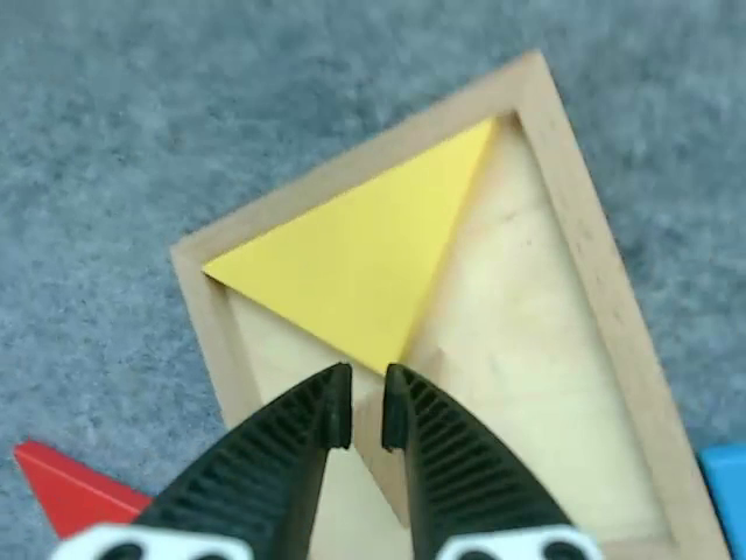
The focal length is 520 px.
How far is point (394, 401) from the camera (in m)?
0.113
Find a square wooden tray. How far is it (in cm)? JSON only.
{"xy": [532, 333], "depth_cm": 12.9}
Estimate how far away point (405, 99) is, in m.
0.139
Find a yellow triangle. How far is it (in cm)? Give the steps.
Position in the image: (347, 271)
Edges: (347, 192), (416, 326)
Size in the image = √((416 − 347)² + (326 − 192)²) = 151 px
Real size ≈ 3.9 cm
Depth = focal length × real size / size in the image = 520 × 3.9 / 151 = 13.4 cm
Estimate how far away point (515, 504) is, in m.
0.082
